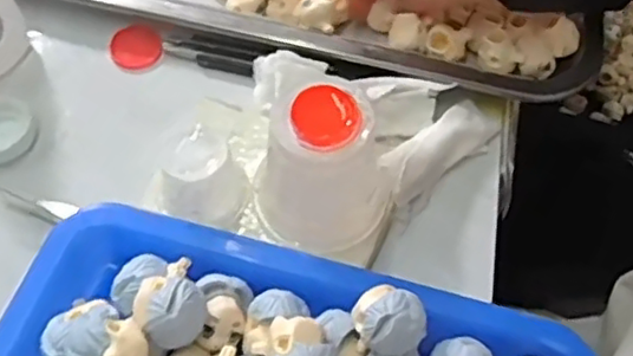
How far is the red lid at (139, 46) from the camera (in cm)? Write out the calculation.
Opposite edges: (108, 48), (163, 49)
Actual size ≈ 2.8 cm
Size in pixels = sqrt((163 - 108)^2 + (49 - 48)^2) = 55 px
Focal length ≈ 710 px
Distance = focal length * actual size / size in pixels = 710 * 2.8 / 55 = 36.1 cm
